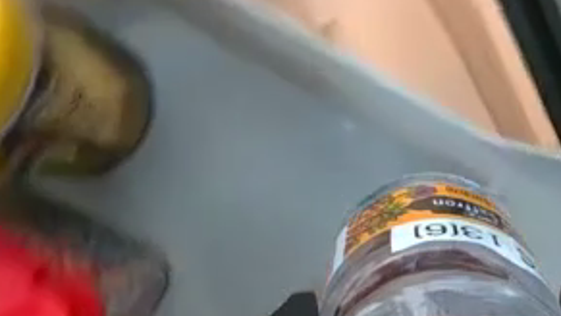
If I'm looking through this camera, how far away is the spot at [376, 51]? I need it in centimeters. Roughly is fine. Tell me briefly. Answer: Along the camera's viewing axis, the spot at [376, 51] is 22 cm out.
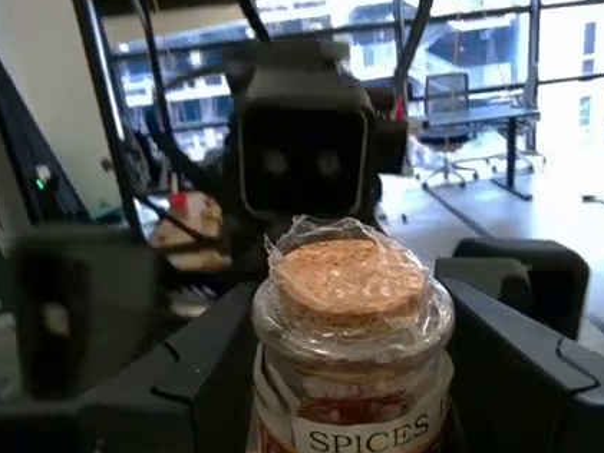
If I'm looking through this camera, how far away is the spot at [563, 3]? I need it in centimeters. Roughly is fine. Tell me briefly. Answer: Along the camera's viewing axis, the spot at [563, 3] is 326 cm out.
